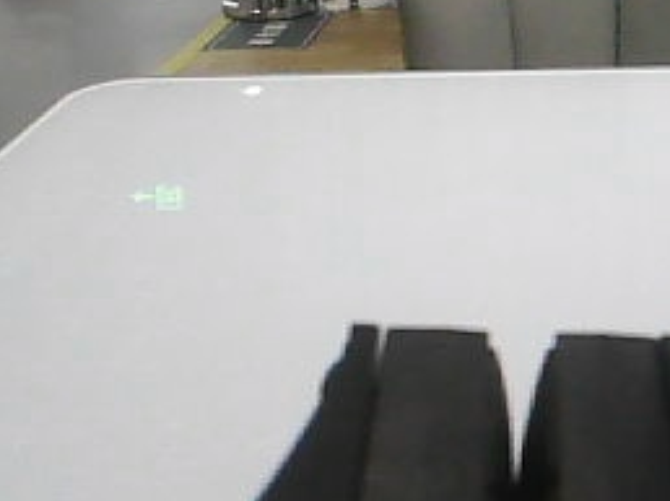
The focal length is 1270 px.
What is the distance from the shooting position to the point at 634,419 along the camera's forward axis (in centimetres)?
9.7

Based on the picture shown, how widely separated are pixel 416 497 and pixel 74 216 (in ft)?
2.12

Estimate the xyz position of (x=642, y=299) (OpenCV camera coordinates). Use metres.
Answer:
(0.138, 0.023, 0.568)

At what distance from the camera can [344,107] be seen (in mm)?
854

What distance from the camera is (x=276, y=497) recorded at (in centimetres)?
8.8

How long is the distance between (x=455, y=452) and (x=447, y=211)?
589 mm

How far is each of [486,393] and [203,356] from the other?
0.47 metres

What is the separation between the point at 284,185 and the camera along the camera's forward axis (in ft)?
2.41

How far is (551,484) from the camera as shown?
0.09 meters

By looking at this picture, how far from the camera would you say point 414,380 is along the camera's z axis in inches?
4.08

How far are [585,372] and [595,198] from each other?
1.945 ft

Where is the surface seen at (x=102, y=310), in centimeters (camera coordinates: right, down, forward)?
(-10.4, 2.6, 61.2)

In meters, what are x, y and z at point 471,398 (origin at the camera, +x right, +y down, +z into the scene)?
(0.011, 0.012, 0.101)

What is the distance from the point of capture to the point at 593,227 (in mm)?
647

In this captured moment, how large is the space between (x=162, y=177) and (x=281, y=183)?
0.239 feet

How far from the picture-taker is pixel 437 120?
0.82 meters

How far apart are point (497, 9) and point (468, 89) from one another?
452 millimetres

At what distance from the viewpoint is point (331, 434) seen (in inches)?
3.78
